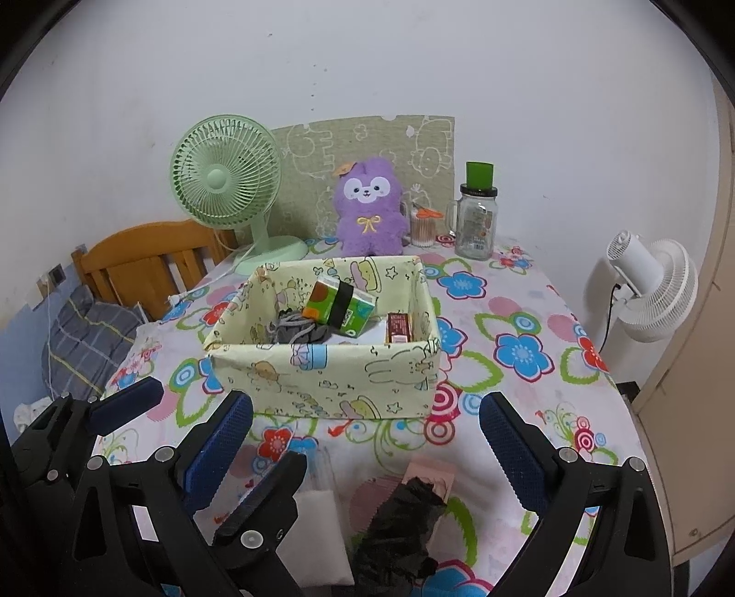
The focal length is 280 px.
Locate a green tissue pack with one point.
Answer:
(340, 305)

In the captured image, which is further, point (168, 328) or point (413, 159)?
point (413, 159)

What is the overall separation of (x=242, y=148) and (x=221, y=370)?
356mm

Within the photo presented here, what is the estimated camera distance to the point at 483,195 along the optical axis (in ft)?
1.44

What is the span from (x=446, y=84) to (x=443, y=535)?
2.344 ft

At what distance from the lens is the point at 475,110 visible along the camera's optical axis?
0.46 meters

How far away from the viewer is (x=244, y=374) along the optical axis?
0.736 feet

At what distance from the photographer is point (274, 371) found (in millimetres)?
210

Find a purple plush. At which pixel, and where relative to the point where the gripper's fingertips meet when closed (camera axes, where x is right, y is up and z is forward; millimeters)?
(370, 206), offset (8, 240, 379)

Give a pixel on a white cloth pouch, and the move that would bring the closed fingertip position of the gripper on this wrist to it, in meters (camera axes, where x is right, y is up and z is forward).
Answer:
[317,537], offset (-0.031, -0.104, 0.007)

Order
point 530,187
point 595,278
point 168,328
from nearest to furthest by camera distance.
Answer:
point 168,328
point 530,187
point 595,278

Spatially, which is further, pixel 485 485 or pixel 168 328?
pixel 168 328

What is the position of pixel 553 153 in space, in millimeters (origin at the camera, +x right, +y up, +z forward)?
(441, 377, 471)

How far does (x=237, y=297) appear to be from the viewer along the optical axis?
27.4cm

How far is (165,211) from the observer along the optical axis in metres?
0.65

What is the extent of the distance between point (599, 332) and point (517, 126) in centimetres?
72.0

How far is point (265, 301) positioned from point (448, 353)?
0.23 meters

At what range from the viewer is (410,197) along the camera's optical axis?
596 millimetres

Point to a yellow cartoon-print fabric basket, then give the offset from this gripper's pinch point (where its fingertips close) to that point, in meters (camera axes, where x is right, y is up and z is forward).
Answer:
(321,381), offset (-0.035, -0.016, 0.089)

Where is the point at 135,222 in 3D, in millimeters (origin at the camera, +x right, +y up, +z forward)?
(-763, 307, 673)

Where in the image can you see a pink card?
(434, 477)

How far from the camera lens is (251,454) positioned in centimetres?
23.0
